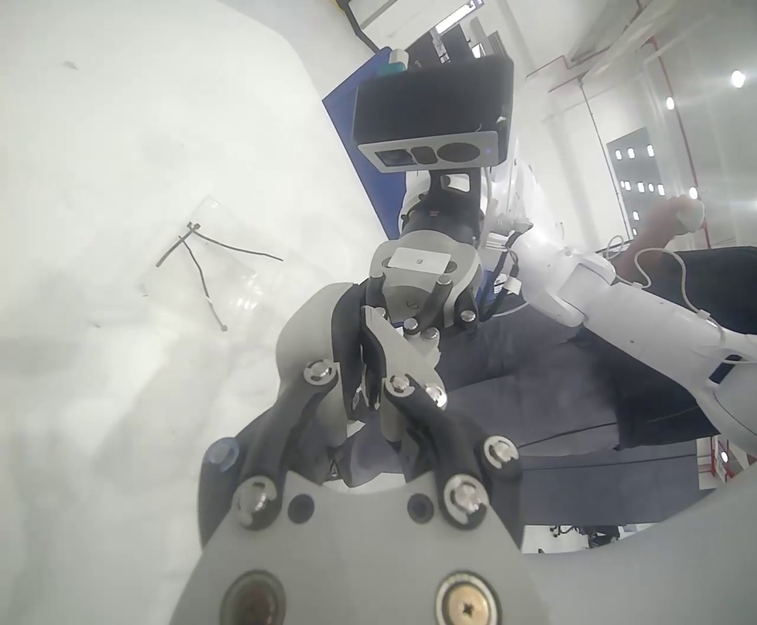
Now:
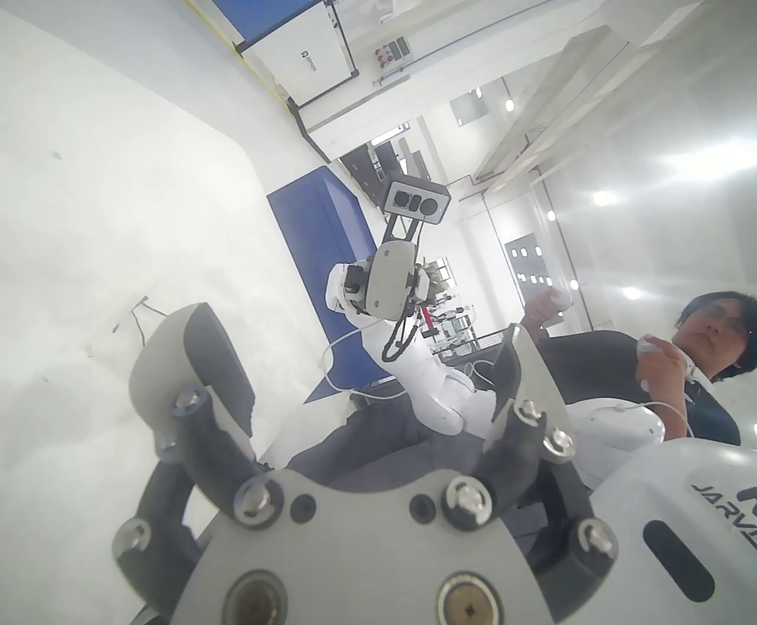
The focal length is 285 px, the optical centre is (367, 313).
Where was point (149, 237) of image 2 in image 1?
[192, 152]
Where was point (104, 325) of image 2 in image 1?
[155, 256]
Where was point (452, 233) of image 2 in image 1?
[539, 134]
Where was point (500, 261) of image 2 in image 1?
[600, 166]
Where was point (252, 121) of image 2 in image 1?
[298, 26]
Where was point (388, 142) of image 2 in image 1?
[457, 26]
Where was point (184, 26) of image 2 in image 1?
out of view
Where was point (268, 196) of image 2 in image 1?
[324, 101]
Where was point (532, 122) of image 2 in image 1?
out of view
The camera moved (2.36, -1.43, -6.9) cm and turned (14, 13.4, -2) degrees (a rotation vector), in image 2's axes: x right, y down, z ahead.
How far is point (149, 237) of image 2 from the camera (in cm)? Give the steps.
Match in image 1: (192, 152)
Lens distortion: too large to triangulate
Depth ~ 34.9 cm
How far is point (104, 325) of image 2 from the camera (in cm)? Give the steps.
Match in image 1: (155, 256)
Lens distortion: too large to triangulate
Depth ~ 26.5 cm
